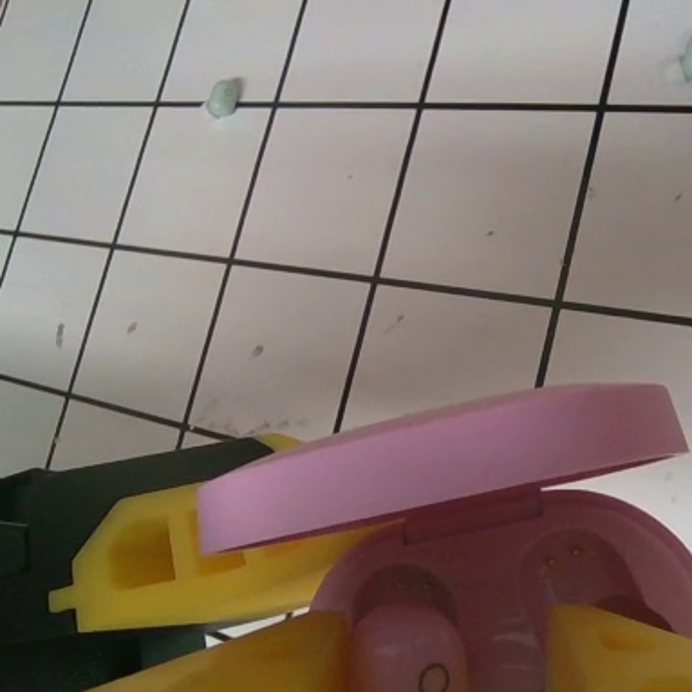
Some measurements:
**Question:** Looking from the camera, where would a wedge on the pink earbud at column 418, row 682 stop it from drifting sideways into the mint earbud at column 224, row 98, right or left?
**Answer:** Left.

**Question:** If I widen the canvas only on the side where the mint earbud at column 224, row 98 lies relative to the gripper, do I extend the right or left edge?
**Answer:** Left.

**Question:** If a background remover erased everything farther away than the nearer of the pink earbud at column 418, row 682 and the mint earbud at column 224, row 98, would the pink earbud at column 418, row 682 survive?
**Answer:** Yes.

